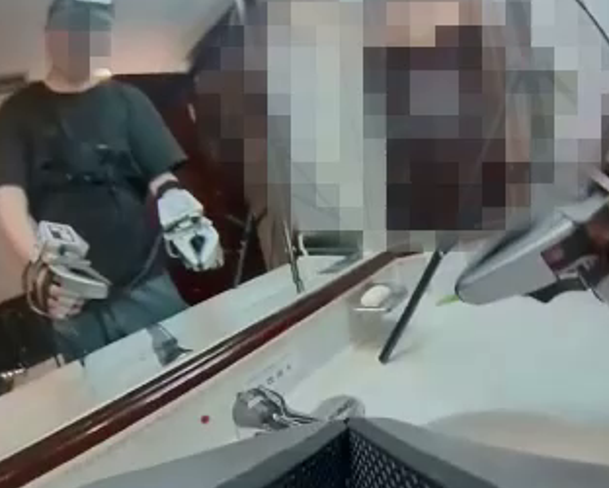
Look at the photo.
Operator: If I'm looking through this camera, how far away is the point at (139, 350)?
a. 130 centimeters
b. 69 centimeters
Robot: b.
Operator: From the camera, how far is the point at (250, 301)?
a. 178 centimeters
b. 83 centimeters
Robot: b.
Operator: How far into the scene is the point at (96, 395), counting from the camera?
a. 108 centimeters
b. 51 centimeters
Robot: b.
Operator: What distance is the point at (274, 416) from the camera at?
a. 24 centimeters
b. 47 centimeters
c. 92 centimeters
Robot: a.
Operator: What's the depth to the point at (606, 383)?
a. 24 centimeters
b. 14 centimeters
c. 8 centimeters
Robot: a.
Operator: Along the optical axis, what's the offset from the point at (529, 266) to the point at (483, 319)?
a. 31 centimeters
b. 20 centimeters
Robot: a.
